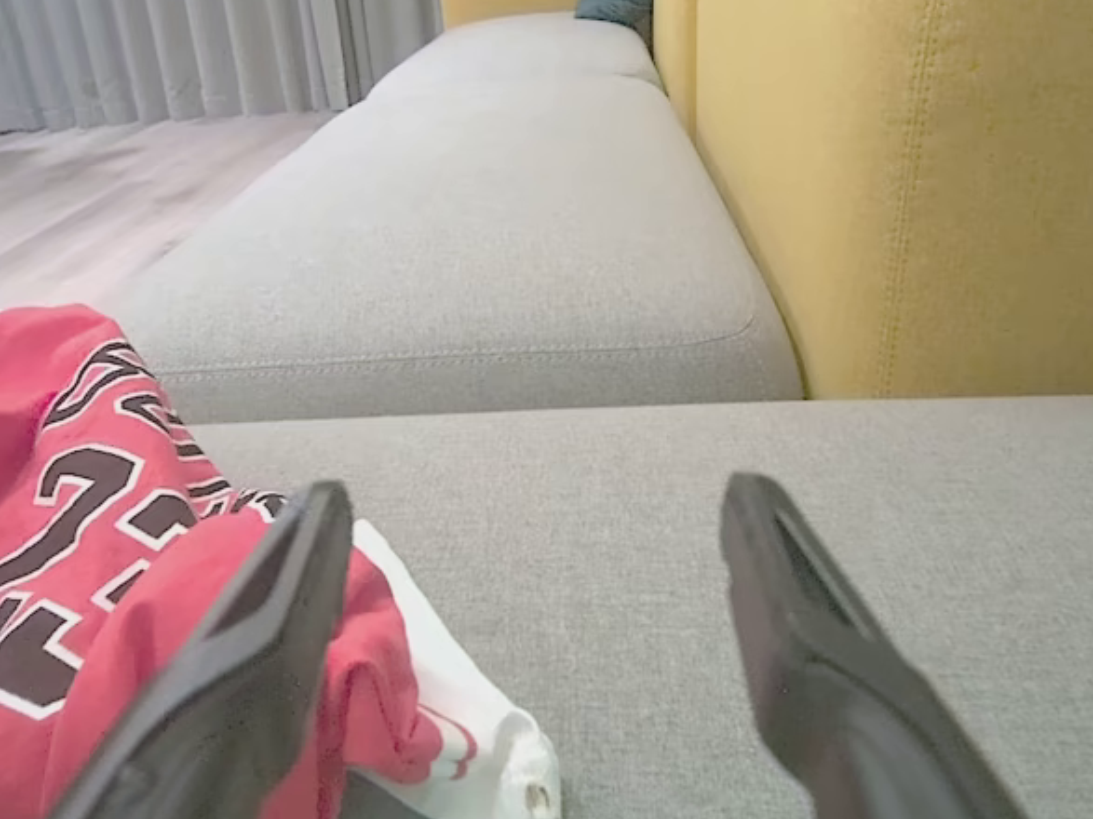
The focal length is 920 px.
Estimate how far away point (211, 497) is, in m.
0.29
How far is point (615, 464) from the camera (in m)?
0.40
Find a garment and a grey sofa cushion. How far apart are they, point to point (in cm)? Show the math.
Garment: pixel (4, 538), depth: about 27.7 cm
Grey sofa cushion: pixel (475, 259), depth: about 70.9 cm
Offset across the image: about 20.6 cm
Depth offset = 70.9 - 27.7 = 43.2 cm
Total distance = sqrt(offset across the image^2 + depth offset^2) = sqrt(20.6^2 + 43.2^2) = 47.9 cm
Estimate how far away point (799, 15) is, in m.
0.68
